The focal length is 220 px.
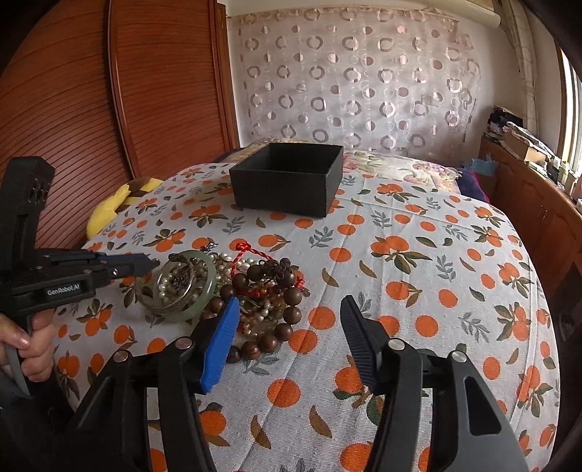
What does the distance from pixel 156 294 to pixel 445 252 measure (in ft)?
1.000

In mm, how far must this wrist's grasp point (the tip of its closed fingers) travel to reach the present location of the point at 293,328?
43

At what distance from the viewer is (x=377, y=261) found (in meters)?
0.209

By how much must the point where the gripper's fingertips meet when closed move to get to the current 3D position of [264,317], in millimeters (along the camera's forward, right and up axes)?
(37, -20, -20)

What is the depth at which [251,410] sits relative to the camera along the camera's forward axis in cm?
11.5

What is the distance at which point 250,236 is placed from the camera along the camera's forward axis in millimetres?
255

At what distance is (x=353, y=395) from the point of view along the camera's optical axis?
4.65 inches

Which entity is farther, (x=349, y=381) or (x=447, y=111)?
(x=447, y=111)

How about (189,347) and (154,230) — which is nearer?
(189,347)

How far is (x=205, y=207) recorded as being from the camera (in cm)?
31.7

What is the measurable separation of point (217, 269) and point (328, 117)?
6.898 feet

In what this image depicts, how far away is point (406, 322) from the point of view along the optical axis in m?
0.154

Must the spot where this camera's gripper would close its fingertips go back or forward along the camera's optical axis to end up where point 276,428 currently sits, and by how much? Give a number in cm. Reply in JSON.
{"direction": "back", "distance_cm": 2.5}

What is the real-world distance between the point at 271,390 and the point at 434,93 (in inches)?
88.12

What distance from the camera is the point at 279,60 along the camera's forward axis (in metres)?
1.592

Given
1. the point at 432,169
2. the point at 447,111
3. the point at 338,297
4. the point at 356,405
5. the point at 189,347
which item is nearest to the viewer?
the point at 189,347

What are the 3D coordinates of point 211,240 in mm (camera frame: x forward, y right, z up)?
(254, -92, 5)

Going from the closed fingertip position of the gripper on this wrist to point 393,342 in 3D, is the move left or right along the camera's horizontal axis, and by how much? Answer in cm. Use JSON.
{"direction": "right", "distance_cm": 3.7}

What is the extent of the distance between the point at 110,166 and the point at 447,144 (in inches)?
95.78

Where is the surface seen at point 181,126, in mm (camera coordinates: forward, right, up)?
(942, -558, 613)

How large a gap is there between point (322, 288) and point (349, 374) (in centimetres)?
7.9

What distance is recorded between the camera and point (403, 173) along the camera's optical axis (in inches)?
40.32

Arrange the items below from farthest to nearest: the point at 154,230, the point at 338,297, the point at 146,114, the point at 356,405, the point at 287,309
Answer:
1. the point at 146,114
2. the point at 154,230
3. the point at 338,297
4. the point at 287,309
5. the point at 356,405

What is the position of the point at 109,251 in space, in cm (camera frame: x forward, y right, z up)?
(25.7, -27.2, -1.0)

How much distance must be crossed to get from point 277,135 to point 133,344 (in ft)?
7.694

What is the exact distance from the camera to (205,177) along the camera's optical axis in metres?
0.414
